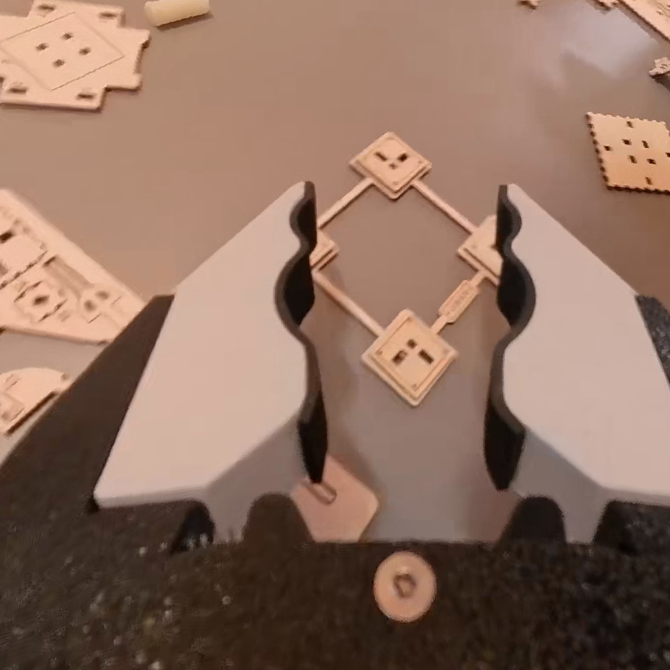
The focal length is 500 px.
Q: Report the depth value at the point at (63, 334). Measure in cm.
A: 17.2 cm
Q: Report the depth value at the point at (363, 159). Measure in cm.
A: 20.0 cm
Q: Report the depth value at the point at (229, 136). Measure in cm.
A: 20.4 cm
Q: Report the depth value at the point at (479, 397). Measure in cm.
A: 18.0 cm
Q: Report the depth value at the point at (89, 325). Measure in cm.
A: 17.3 cm
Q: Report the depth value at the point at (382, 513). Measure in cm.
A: 16.7 cm
